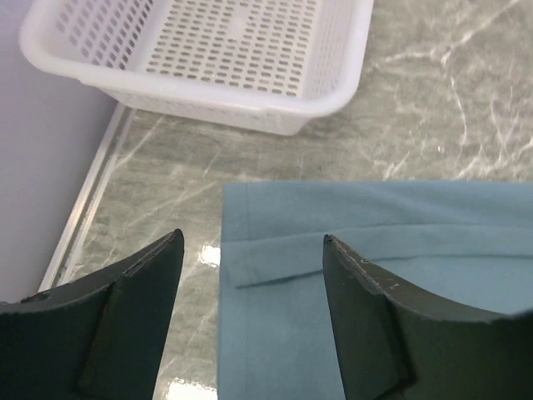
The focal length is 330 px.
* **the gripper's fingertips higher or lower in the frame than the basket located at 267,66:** lower
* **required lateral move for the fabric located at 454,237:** right
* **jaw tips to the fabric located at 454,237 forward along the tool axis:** 8.6 cm
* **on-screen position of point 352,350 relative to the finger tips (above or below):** below
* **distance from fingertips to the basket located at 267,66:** 26.9 cm
